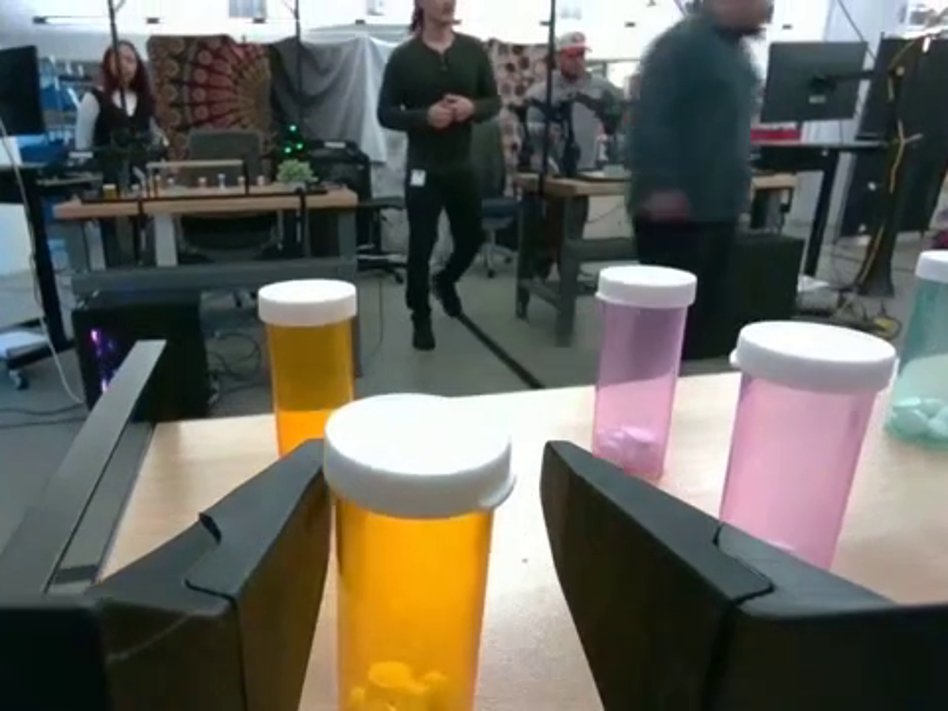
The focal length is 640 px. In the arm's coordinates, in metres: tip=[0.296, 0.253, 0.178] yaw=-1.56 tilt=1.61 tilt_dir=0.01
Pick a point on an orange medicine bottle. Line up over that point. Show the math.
Orange medicine bottle: at (419, 480)
Going straight down, the gripper lands at: (445, 675)
Offset right in the image ≈ -0.006 m
Offset up in the image ≈ -0.025 m, ignoring height (the point only appears above the landing spot because of the viewpoint)
Image right, in the arm's axes = (cos(yaw), sin(yaw)) = (cos(-1.56), sin(-1.56)) = (0.011, -1.000)
Image up, in the arm's axes = (-sin(yaw), cos(yaw)) = (1.000, 0.011)
Move = offset right × image right + offset up × image up = -0.006 × (0.011, -1.000) + (-0.025) × (1.000, 0.011) = (-0.025, 0.006) m
New position = tip + move = (0.296, 0.253) + (-0.025, 0.006) = (0.271, 0.259) m
Length of the move = √((-0.025)² + 0.006²) = 0.026 m
Already lined up (within 0.02 m)? 0.026 ≥ 0.02, so no
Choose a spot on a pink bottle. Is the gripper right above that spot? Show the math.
Pink bottle: at (814, 366)
Going straight down, the gripper lands at: (445, 675)
Offset right in the image ≈ 0.070 m
Offset up in the image ≈ 0.015 m
Image right, in the arm's axes = (cos(yaw), sin(yaw)) = (cos(-1.56), sin(-1.56)) = (0.011, -1.000)
Image up, in the arm's axes = (-sin(yaw), cos(yaw)) = (1.000, 0.011)
Move = offset right × image right + offset up × image up = 0.070 × (0.011, -1.000) + 0.015 × (1.000, 0.011) = (0.016, -0.070) m
New position = tip + move = (0.296, 0.253) + (0.016, -0.070) = (0.312, 0.183) m
Length of the move = √(0.016² + (-0.070)²) = 0.072 m
Lined up (within 0.02 m)? 0.072 ≥ 0.02, so no
